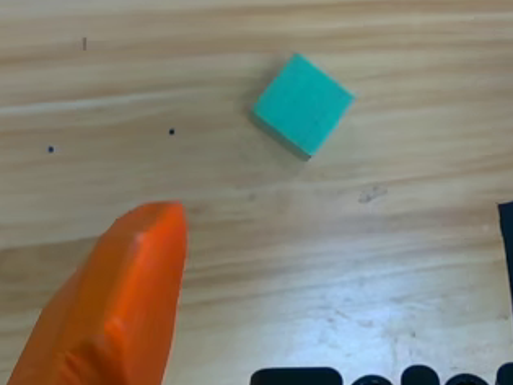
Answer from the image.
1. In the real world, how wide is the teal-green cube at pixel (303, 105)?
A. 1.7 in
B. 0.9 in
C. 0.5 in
A. 1.7 in
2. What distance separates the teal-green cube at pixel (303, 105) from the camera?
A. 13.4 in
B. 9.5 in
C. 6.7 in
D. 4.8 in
A. 13.4 in
